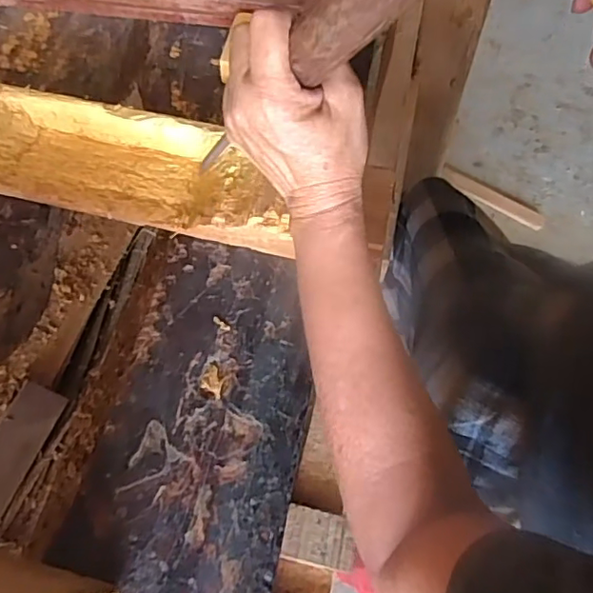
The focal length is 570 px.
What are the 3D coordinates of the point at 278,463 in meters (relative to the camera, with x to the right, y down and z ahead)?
(-0.012, 0.104, 0.387)

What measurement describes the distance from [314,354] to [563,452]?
162 millimetres

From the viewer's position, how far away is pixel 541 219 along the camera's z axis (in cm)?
124.9

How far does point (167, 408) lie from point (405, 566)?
181 millimetres

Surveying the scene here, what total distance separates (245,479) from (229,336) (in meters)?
0.095

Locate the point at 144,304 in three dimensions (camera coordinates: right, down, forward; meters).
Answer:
(-0.115, 0.003, 0.434)

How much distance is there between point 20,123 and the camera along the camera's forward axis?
0.450 meters

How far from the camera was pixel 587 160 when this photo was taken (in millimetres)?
1320

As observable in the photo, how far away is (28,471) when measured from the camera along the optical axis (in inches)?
32.18

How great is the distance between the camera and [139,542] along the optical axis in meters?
0.369

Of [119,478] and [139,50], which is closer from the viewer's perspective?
[119,478]

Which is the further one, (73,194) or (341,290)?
(73,194)

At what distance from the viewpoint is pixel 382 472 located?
0.309 m

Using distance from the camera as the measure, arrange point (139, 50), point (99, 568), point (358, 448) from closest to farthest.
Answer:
point (358, 448) < point (99, 568) < point (139, 50)

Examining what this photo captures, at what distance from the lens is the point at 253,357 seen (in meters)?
0.413

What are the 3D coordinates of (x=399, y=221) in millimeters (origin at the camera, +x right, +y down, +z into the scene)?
(127, -97, 702)

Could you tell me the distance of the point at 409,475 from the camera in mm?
307

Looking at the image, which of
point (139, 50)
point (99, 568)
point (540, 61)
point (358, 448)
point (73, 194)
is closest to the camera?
point (358, 448)

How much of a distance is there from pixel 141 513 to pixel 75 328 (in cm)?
60.1

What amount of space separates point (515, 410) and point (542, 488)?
0.207 feet

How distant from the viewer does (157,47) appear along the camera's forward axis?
515 millimetres

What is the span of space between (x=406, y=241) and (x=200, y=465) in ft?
1.261

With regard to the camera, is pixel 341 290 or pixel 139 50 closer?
pixel 341 290
